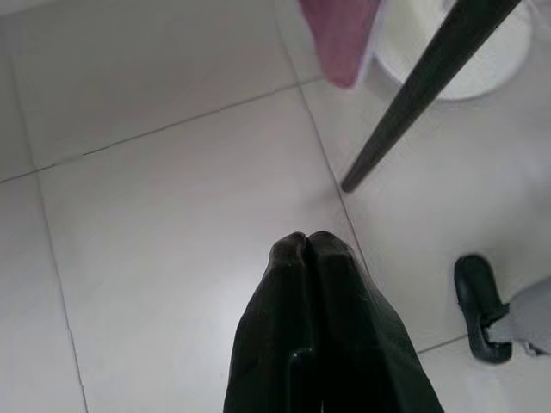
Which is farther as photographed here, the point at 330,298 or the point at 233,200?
the point at 233,200

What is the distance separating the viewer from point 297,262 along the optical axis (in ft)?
0.25

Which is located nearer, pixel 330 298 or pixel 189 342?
pixel 330 298

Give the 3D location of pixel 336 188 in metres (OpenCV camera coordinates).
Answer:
(0.111, -0.035, 0.679)

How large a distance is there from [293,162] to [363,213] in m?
0.17

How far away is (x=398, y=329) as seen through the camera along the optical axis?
0.217ft

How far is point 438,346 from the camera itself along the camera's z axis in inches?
24.92

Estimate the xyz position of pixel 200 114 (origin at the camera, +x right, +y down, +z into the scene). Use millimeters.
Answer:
(-166, -194, 731)

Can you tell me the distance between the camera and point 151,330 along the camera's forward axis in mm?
656

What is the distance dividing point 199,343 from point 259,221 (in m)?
0.25

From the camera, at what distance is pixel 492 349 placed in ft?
1.91

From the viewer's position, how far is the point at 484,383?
62.2 centimetres

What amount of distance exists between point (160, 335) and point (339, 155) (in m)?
0.49

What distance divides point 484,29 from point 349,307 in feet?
0.69

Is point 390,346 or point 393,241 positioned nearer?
point 390,346

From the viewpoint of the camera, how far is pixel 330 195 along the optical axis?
678 millimetres

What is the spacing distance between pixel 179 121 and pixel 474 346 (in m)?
0.71

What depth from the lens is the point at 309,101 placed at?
71.4 cm

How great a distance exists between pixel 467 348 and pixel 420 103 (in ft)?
1.75

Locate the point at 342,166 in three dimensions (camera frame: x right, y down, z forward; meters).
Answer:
(0.124, -0.078, 0.684)

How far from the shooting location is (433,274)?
66.0 cm
